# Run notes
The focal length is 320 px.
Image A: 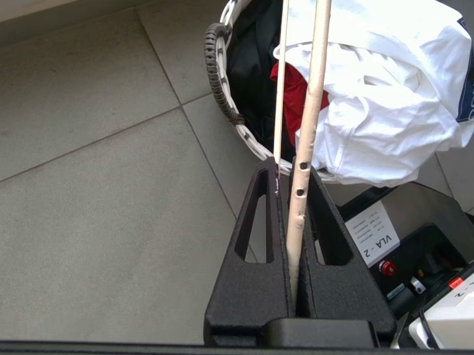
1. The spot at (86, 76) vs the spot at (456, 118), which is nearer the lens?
The spot at (456, 118).
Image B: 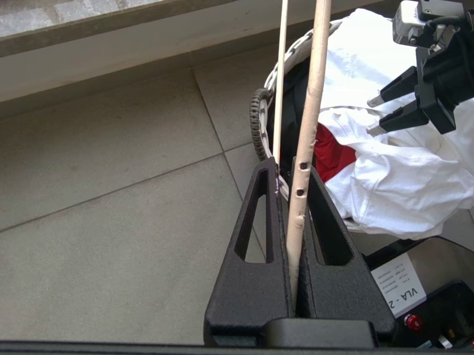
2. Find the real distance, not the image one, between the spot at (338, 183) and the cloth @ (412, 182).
Roughly 10 cm.
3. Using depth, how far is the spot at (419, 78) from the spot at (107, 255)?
Roughly 70 cm.
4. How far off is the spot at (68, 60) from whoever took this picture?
Roughly 63 cm.
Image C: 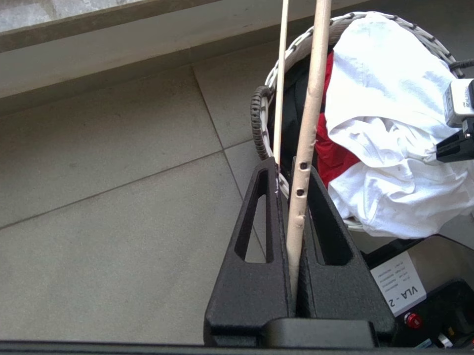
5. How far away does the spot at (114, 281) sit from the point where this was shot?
Roughly 74 cm.
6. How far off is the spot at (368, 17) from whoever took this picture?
Roughly 47 cm.
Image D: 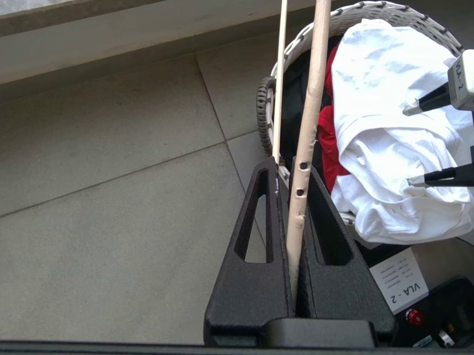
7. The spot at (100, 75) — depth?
Roughly 76 cm.
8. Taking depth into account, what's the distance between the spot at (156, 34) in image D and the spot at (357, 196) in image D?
Roughly 52 cm.
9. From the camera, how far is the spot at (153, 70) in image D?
Roughly 78 cm.
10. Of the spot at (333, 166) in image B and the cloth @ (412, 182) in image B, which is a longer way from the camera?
The spot at (333, 166) in image B.
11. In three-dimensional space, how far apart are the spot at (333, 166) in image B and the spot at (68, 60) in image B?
Roughly 53 cm.
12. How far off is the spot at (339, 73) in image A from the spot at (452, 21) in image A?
Roughly 14 cm.
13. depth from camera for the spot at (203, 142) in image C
Roughly 80 cm.
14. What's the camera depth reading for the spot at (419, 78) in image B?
Roughly 32 cm.
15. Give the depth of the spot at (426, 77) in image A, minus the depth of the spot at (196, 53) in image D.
-42 cm.
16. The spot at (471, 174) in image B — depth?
Roughly 43 cm.
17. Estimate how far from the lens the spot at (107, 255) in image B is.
Roughly 74 cm.
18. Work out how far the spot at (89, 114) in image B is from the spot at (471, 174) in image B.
Roughly 77 cm.
